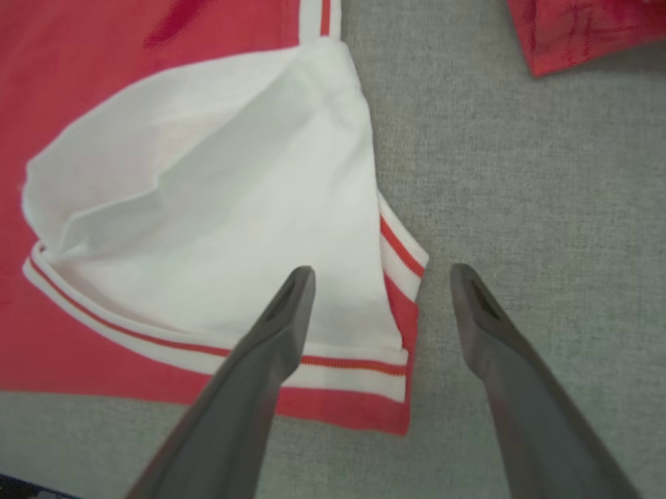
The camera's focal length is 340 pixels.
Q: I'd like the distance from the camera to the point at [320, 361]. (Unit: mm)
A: 133mm
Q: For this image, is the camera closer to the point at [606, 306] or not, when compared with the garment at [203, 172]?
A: yes
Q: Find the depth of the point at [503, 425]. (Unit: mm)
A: 69mm
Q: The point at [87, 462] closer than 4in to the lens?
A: no
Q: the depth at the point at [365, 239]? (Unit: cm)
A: 12.8cm
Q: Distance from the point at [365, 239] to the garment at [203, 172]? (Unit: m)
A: 0.069m
